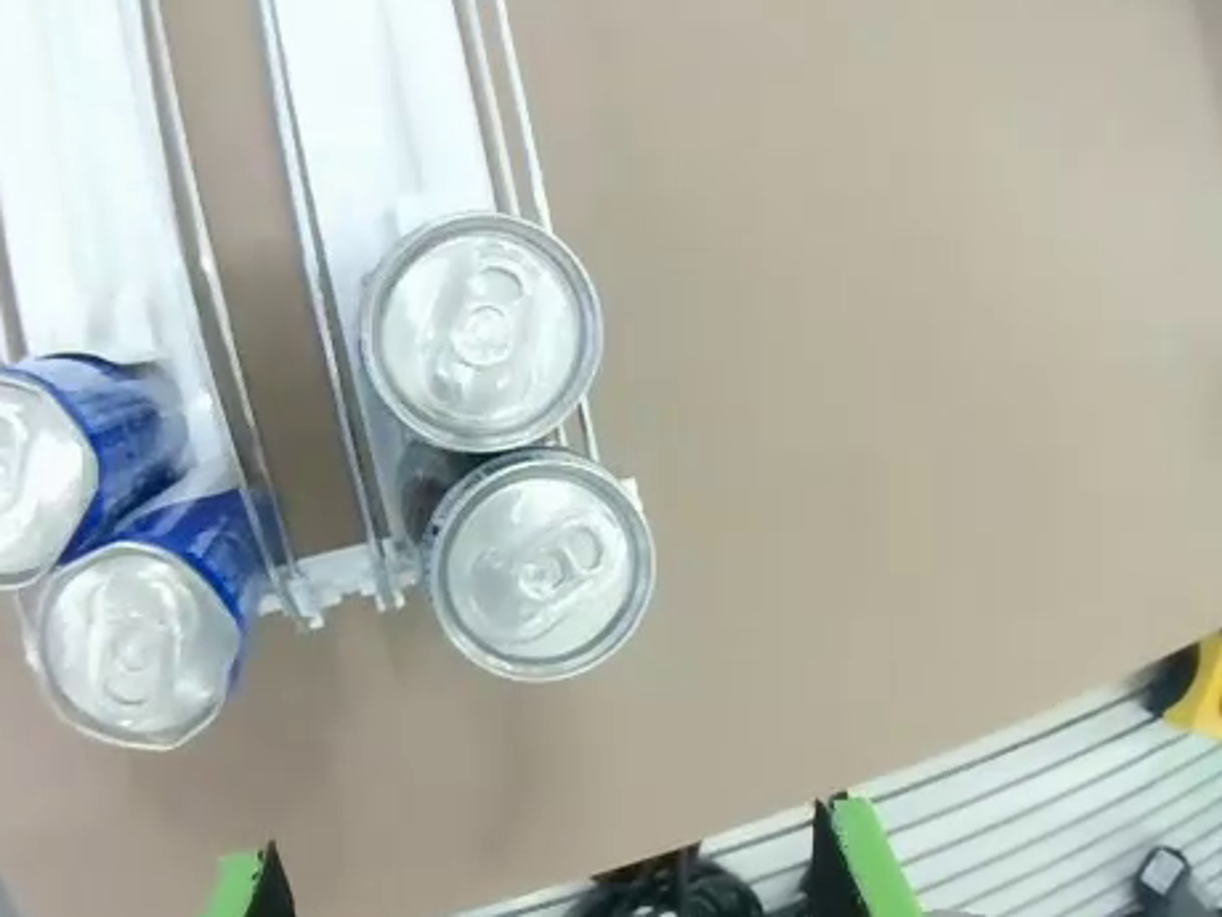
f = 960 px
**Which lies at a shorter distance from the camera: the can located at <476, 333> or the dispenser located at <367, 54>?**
Closer: the can

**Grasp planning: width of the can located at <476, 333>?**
Something like 54 mm.

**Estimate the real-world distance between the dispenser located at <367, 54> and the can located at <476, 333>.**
Roughly 181 mm.

